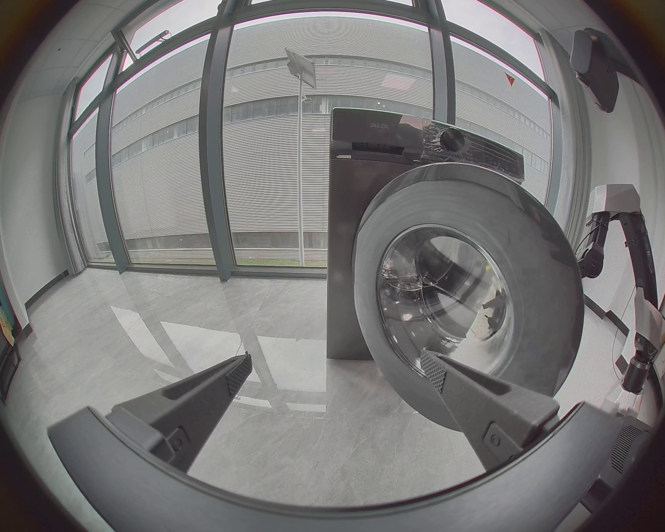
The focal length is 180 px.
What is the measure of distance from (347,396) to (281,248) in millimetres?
1026

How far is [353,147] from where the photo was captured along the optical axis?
1.177 feet

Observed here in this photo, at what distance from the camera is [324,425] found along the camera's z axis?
455 millimetres

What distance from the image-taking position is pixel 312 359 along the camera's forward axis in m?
0.693

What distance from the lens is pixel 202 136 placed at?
800mm

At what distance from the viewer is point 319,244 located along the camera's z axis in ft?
4.115

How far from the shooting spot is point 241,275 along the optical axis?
4.245 ft

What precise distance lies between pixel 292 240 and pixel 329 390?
963 mm

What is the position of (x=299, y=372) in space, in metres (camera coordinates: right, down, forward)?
(-0.127, 0.415, 0.633)

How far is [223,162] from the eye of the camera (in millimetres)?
1003

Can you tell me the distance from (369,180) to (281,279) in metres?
1.045

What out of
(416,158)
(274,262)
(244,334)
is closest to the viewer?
(416,158)

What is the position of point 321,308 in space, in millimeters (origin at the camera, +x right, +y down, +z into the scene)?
(-60, 241, 1003)

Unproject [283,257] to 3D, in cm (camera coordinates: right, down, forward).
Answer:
(-35.4, -6.3, 130.5)

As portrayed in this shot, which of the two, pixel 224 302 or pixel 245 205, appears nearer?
pixel 224 302

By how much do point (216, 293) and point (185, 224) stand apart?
64.9 cm

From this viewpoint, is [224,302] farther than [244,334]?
Yes

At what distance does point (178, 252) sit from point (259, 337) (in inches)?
47.11

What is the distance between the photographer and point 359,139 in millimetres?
342

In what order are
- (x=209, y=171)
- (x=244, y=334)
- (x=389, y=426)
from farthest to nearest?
1. (x=209, y=171)
2. (x=244, y=334)
3. (x=389, y=426)

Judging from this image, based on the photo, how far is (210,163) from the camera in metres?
0.903

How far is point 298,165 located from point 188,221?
37.77 inches

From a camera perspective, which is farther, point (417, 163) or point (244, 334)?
point (244, 334)
